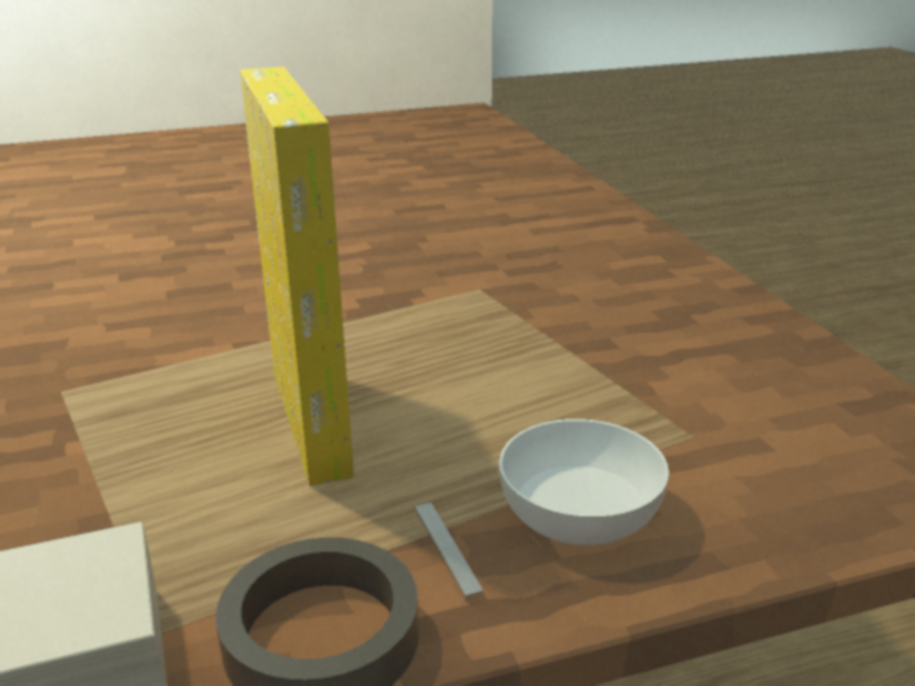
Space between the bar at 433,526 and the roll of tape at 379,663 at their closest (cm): 3 cm
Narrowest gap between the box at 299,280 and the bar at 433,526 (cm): 5 cm
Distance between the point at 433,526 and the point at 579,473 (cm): 10 cm
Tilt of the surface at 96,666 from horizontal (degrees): 90°
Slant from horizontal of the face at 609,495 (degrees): 0°
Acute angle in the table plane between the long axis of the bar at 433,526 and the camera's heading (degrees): 21°
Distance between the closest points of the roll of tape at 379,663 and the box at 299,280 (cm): 8 cm
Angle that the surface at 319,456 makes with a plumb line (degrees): 0°
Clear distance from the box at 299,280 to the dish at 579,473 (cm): 10 cm
